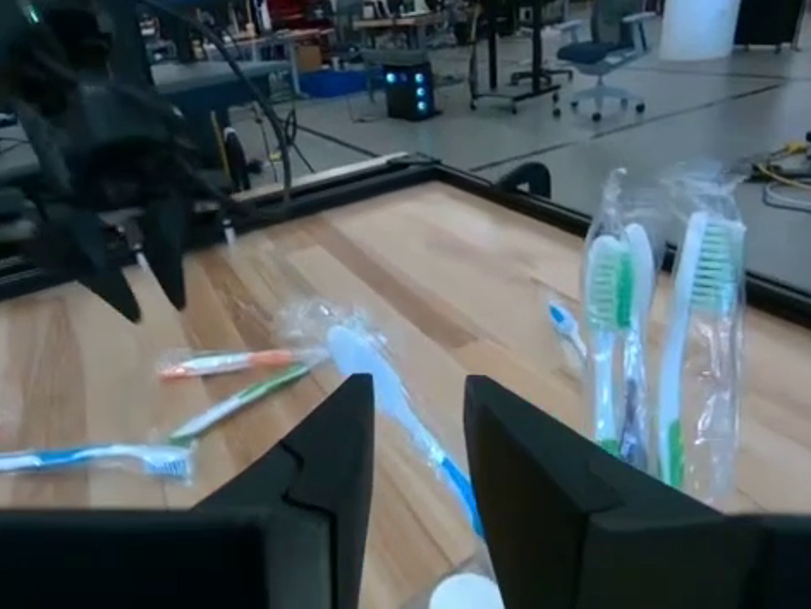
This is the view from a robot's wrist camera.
Does the toothbrush near (712, 250) appear on the left or right relative to the tool tip?
right
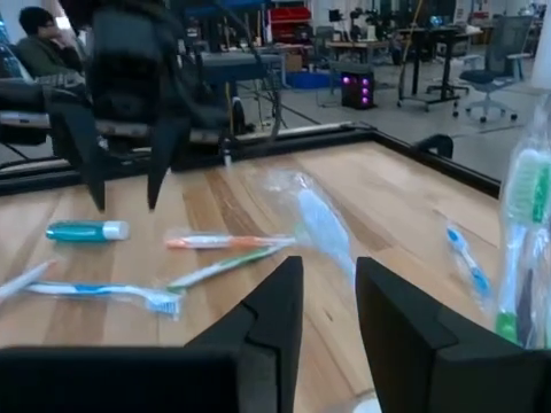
Does the green toothbrush near (532, 185) appear on the left or right relative to the tool tip?
right
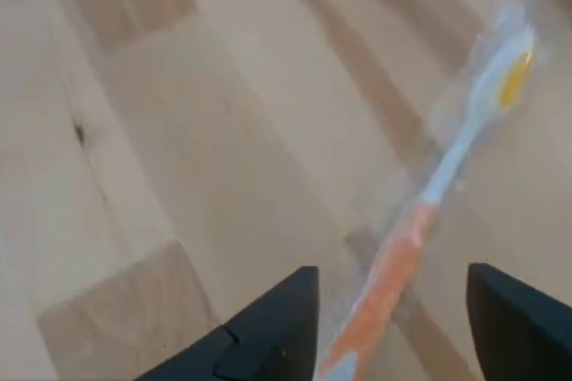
Does the toothbrush near (499, 83) appear on the left or right relative to the tool tip?
right
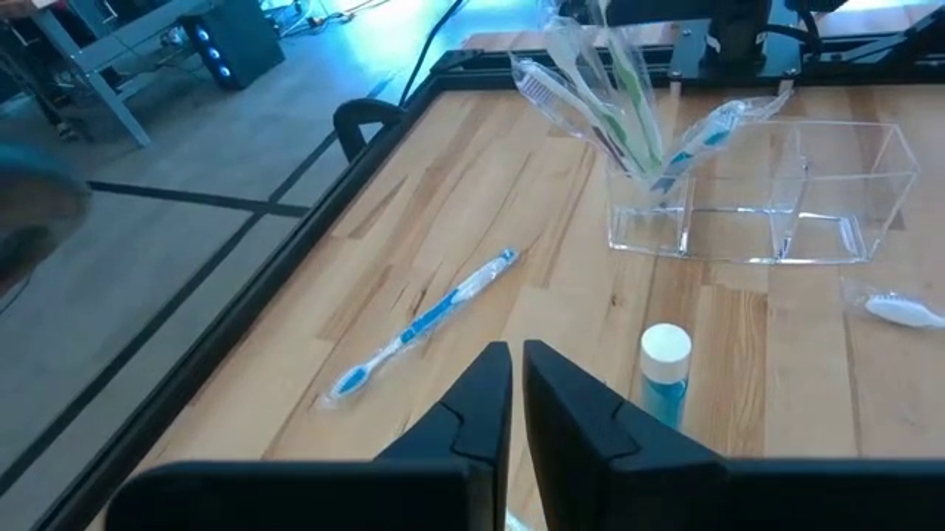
Does the white cap appear on the left or right relative to the tool tip?
right
